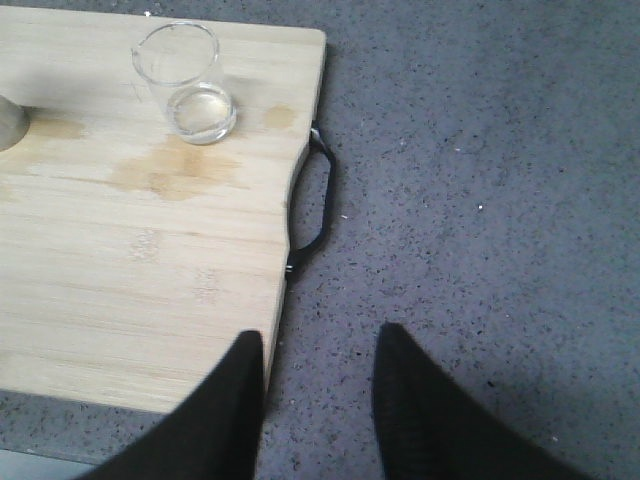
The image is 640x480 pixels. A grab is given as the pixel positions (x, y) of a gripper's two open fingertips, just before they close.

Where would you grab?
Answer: [[133, 106], [244, 70]]

